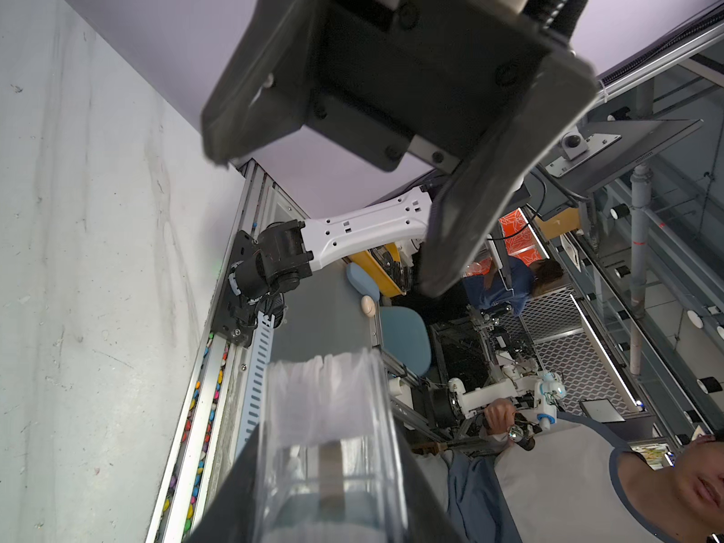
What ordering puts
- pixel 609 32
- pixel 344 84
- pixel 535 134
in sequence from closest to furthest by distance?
pixel 535 134 → pixel 344 84 → pixel 609 32

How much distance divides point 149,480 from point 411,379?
804 millimetres

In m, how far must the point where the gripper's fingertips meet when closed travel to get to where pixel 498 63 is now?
0.134

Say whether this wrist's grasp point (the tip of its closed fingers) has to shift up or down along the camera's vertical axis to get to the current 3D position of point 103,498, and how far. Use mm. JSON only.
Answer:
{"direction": "down", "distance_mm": 144}

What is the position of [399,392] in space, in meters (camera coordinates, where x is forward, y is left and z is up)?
(0.900, -0.102, -0.325)

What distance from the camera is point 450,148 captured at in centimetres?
14.6

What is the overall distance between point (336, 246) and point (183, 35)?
1.468 ft

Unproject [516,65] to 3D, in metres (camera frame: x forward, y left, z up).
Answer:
(0.114, -0.053, 0.068)

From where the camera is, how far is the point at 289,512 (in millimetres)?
63

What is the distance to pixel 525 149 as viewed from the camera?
0.095 metres

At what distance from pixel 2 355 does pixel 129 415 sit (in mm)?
117

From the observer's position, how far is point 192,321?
396mm

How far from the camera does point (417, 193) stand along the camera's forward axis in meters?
0.476

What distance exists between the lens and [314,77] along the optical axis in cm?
13.3

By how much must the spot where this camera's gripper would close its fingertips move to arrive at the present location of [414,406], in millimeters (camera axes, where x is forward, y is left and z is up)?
(876, -165, -338)

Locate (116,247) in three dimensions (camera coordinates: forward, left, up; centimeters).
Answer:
(33.9, 29.8, 2.8)

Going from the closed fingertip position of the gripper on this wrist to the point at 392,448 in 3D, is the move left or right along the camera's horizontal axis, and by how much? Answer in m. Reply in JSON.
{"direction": "right", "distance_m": 0.018}

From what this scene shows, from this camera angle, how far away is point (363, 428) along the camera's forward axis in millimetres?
77

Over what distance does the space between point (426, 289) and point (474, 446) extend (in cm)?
111.1

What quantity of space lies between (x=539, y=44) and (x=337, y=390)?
0.123 m

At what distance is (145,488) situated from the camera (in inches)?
11.20

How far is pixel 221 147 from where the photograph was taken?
0.083 m

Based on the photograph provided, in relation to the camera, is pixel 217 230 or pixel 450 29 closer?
pixel 450 29

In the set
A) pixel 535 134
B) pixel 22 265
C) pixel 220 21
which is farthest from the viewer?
pixel 220 21

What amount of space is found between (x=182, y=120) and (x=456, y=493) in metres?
1.041
